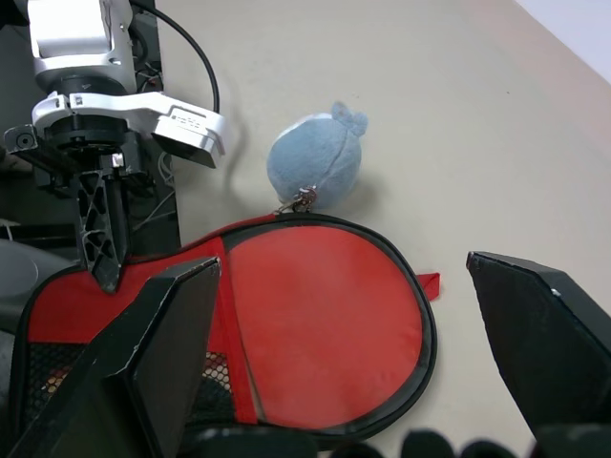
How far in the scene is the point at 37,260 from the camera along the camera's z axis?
0.408m

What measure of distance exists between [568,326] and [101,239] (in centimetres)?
24.4

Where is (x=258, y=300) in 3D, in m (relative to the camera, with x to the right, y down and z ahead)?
(-0.031, 0.051, 0.270)

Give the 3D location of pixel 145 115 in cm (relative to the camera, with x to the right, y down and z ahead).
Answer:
(-10.0, -7.3, 24.0)

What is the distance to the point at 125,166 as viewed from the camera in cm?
23.4

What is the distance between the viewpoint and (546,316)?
70mm

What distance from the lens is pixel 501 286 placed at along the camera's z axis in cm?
8.5

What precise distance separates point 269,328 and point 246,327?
0.016 meters

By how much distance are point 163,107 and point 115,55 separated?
0.173ft

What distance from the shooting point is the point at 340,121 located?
0.305m

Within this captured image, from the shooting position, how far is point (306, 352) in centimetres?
25.6

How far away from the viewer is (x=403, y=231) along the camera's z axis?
0.348m

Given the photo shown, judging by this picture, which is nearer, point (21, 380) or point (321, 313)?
point (21, 380)

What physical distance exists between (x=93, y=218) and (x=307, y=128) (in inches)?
6.58

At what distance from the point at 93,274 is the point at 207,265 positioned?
0.587 feet

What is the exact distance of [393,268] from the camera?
12.14 inches

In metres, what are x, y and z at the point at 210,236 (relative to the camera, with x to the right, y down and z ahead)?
(-0.067, 0.005, 0.280)

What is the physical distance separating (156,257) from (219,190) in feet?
0.328

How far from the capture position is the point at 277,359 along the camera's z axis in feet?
0.823

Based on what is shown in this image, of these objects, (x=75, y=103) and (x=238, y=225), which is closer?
(x=75, y=103)

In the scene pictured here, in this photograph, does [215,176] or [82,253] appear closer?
[82,253]
